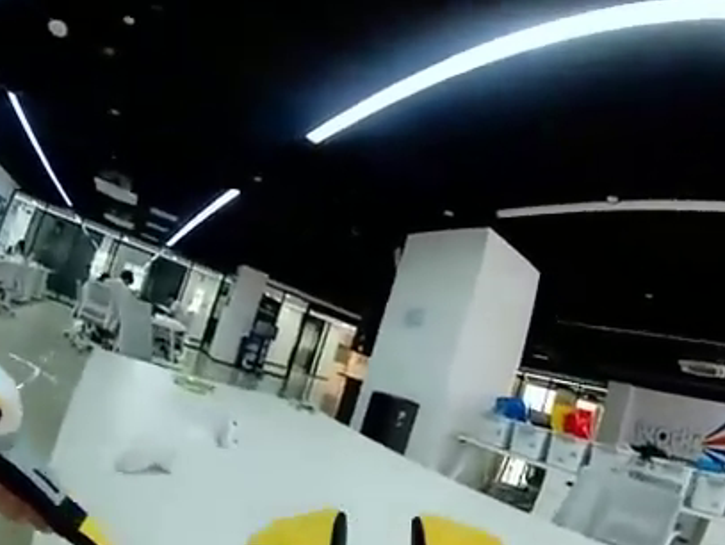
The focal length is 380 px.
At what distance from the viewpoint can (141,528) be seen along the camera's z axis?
0.344 meters

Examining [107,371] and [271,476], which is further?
[107,371]

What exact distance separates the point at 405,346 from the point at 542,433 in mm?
1509

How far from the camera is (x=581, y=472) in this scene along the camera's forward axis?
1.052 meters

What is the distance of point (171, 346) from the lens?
16.783ft

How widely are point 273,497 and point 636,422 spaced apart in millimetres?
8514

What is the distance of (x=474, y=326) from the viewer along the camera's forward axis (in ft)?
9.862

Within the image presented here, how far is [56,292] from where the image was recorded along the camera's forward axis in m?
5.355

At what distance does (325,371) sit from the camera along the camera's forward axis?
5297 mm

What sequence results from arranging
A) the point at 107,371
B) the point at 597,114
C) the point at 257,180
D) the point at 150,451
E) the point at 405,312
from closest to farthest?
the point at 150,451, the point at 107,371, the point at 597,114, the point at 405,312, the point at 257,180

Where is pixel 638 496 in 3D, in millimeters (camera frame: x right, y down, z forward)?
(952, 717, 850)

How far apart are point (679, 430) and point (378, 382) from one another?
22.696 feet

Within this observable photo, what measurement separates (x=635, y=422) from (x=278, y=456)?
8.371m

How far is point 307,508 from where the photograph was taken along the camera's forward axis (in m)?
0.612

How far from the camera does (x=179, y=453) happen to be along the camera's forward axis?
2.182ft

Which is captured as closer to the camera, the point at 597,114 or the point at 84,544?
the point at 84,544

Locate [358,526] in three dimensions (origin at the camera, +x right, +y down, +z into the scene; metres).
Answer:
(-0.010, 0.475, 0.592)

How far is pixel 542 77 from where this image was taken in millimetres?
1748

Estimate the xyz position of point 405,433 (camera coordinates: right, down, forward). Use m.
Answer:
(0.336, 1.259, 2.746)

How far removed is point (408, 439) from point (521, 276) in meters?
1.907

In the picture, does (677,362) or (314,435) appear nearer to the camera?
(314,435)

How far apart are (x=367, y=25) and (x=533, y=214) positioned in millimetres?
2053

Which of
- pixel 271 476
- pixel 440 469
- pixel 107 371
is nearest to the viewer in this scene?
pixel 271 476
